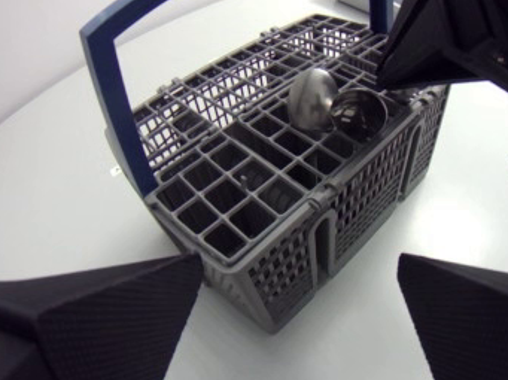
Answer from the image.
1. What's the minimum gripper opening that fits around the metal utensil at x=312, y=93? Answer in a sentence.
To grasp the metal utensil at x=312, y=93, the gripper must open about 2.2cm.
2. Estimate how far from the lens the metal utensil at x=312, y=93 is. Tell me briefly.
The depth at the metal utensil at x=312, y=93 is 17.1cm.
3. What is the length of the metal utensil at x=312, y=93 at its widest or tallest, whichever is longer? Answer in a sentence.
From one end to the other, the metal utensil at x=312, y=93 is roughly 3.3cm.
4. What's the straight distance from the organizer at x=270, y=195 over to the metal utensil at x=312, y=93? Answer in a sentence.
Taking depth into account, the organizer at x=270, y=195 and the metal utensil at x=312, y=93 are 5.7cm apart.
